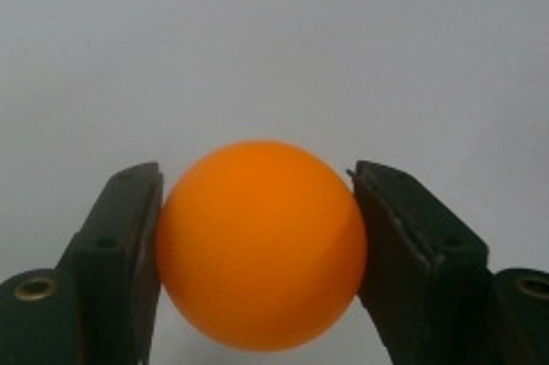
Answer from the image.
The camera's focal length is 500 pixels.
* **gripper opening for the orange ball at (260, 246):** 4 centimetres
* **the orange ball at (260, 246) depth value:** 7 centimetres
